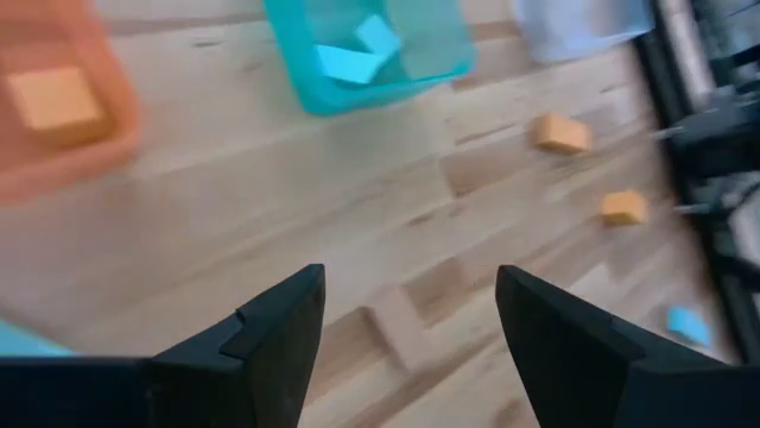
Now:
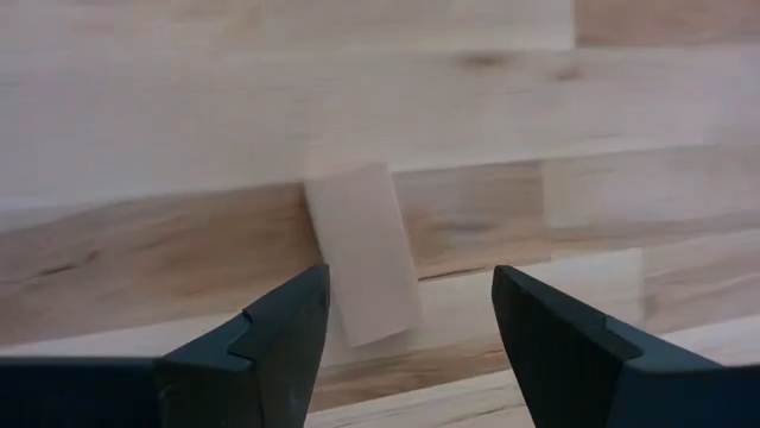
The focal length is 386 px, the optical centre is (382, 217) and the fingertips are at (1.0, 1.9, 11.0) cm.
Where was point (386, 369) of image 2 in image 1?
[422, 384]
